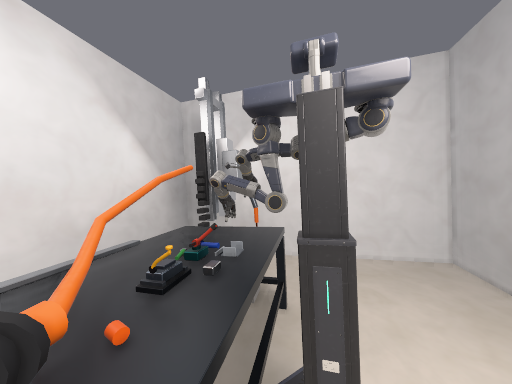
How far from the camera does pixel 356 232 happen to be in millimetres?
2916

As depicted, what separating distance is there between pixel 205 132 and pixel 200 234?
4.423ft

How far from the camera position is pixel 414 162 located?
267.8cm

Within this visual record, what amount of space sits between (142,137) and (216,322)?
2914 millimetres

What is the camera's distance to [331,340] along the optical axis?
55.0 centimetres

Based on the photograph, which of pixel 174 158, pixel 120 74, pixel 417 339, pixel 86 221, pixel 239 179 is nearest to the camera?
pixel 239 179

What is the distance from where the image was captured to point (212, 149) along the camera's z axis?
2.421 m

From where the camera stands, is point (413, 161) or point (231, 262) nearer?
point (231, 262)

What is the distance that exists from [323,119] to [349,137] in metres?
0.280

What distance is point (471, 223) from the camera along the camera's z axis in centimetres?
228.3

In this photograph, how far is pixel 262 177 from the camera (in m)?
3.276

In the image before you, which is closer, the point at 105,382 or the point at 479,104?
the point at 105,382

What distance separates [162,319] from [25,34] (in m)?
2.658

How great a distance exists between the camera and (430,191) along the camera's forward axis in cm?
264.2

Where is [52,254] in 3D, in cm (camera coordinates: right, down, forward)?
(-188.7, 57.9, 174.3)

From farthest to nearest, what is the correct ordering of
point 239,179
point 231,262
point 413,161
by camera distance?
point 413,161
point 231,262
point 239,179

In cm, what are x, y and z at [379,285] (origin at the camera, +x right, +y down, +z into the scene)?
(141.5, 107.1, 215.4)

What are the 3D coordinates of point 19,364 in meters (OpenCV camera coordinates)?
(-0.474, 0.346, 0.377)

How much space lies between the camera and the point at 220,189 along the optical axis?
2.959 ft

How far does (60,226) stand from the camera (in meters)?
1.807

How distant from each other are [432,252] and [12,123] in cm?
484.6

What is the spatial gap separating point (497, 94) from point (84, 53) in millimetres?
4377
